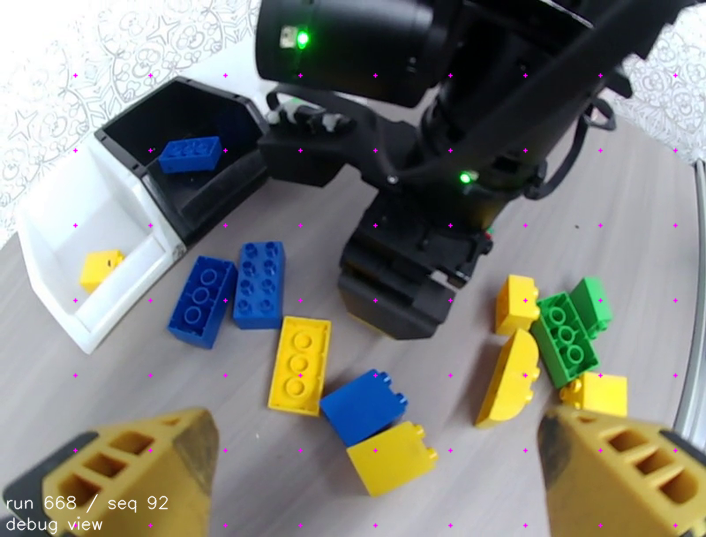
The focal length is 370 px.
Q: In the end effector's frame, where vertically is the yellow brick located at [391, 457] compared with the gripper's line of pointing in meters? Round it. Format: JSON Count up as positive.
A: {"up_m": -0.09}
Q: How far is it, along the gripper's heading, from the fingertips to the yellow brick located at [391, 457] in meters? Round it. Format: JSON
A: {"answer_m": 0.05}
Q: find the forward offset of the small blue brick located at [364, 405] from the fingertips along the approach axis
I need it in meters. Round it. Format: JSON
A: {"answer_m": 0.08}
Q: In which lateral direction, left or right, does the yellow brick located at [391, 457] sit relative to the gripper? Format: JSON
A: {"answer": "right"}
